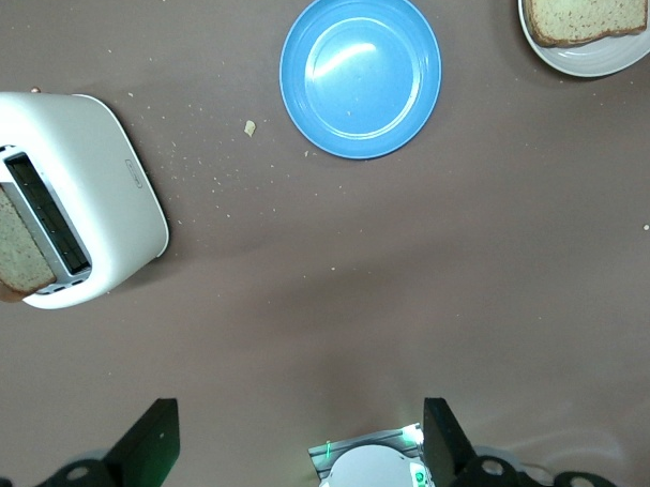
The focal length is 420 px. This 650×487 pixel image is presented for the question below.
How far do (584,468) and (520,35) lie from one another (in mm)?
720

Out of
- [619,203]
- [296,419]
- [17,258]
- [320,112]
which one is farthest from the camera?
[296,419]

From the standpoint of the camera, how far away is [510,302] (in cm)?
62.5

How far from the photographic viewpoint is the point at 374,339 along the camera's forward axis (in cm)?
64.5

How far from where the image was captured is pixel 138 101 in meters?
0.54

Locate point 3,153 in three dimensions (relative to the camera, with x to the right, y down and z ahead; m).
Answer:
(-0.314, -0.088, 0.406)

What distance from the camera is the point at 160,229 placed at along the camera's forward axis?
1.820ft

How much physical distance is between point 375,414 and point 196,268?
0.38 m

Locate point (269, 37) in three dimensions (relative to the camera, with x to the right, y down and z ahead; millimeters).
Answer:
(-70, -258, 522)

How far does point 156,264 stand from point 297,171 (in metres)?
0.25

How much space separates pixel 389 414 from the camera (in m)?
0.69

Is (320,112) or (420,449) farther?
(420,449)

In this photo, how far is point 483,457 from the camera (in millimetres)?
107

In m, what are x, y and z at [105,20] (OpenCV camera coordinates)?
(-0.272, -0.276, 0.516)

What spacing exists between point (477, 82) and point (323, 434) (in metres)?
0.59

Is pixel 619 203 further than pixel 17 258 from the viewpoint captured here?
Yes

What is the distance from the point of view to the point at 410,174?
1.871ft

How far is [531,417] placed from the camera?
0.69m

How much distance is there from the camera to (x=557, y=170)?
56.8 centimetres

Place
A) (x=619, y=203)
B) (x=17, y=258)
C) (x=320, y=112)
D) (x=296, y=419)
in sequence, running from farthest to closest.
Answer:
1. (x=296, y=419)
2. (x=619, y=203)
3. (x=320, y=112)
4. (x=17, y=258)

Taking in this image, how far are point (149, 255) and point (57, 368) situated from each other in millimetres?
308

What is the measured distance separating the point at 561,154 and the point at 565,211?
0.08m

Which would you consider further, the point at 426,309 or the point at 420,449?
the point at 420,449
